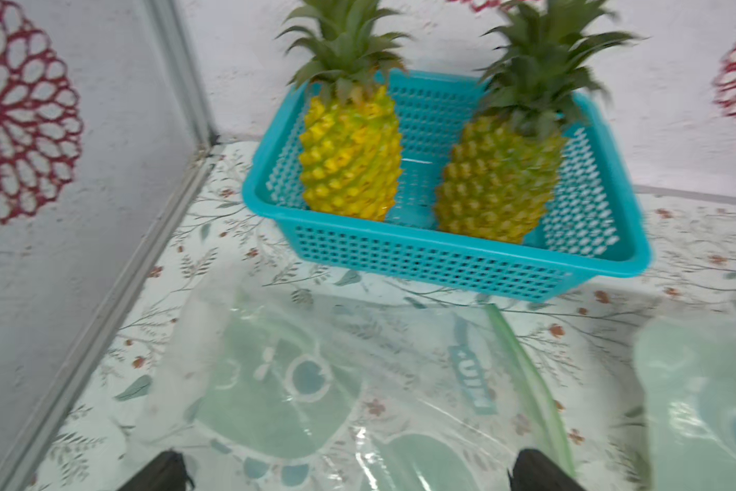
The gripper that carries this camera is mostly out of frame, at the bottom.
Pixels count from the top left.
**Question:** What is the current distance between the fingertips and the teal label near x=467, y=369?
1) 57.2 centimetres
2) 38.3 centimetres
3) 85.4 centimetres
4) 25.7 centimetres
**Answer:** 4

